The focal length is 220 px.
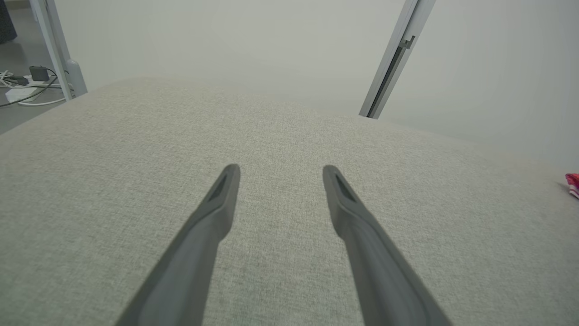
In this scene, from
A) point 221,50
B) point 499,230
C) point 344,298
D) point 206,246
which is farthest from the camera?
point 221,50

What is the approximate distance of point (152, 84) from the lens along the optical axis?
1.318 feet

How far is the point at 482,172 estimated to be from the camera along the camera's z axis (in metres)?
0.324

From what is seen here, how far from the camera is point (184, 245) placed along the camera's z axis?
0.212 feet

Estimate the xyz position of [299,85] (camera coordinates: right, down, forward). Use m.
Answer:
(0.034, -0.219, 0.707)

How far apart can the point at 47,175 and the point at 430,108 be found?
2.894 feet

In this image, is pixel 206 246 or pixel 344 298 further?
pixel 344 298

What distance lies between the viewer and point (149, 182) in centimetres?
20.3

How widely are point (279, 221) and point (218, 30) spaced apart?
2.075 ft

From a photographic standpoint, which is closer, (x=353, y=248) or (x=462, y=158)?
(x=353, y=248)

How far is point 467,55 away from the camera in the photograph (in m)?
0.619

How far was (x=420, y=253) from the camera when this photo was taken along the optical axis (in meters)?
0.192

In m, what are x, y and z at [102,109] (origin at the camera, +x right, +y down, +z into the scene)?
(-0.262, -0.062, 0.303)

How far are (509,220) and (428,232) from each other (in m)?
0.126

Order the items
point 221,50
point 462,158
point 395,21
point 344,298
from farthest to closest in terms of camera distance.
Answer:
point 221,50
point 395,21
point 462,158
point 344,298

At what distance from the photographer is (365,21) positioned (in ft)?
1.947

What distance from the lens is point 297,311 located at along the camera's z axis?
0.144 metres

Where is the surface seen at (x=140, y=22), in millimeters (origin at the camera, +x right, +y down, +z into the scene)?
(-437, -385, 633)

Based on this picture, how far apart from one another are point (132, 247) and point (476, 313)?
0.863 ft

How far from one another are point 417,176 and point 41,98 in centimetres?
142.2

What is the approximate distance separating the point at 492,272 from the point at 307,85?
2.043 ft

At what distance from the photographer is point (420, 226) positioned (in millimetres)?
216

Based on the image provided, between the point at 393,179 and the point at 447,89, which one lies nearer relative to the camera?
the point at 393,179
